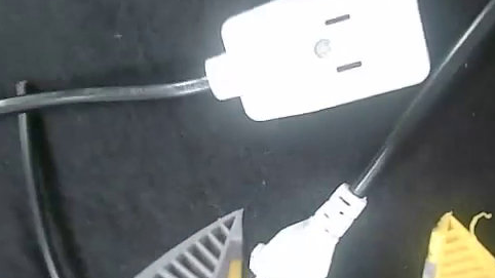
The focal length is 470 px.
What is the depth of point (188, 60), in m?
0.131
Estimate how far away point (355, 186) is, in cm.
13.3
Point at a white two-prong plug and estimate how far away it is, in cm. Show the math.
Location: (293, 264)
Edges: (272, 238), (328, 267)
Apparent size = sqrt((328 - 272)^2 + (267 - 238)^2) = 63 px
Actual size: about 1.9 cm
Depth = focal length * actual size / apparent size = 470 * 1.9 / 63 = 14.2 cm
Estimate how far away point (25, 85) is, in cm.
14.2
